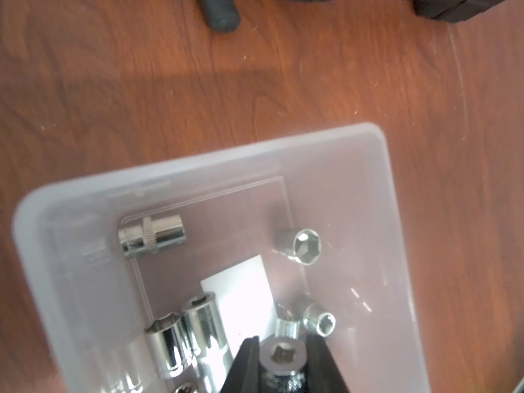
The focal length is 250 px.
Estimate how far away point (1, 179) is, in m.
0.103
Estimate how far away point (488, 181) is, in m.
0.274
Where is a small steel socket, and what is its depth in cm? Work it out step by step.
Pixel: (151, 236)
Opposite edges: (146, 217), (157, 251)
Apparent span = √((157 − 146)² + (251 − 217)²) = 36 px
Real span ≈ 1.6 cm
Distance = focal length × real span / apparent span = 250 × 1.6 / 36 = 11.1 cm
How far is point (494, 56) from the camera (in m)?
0.285
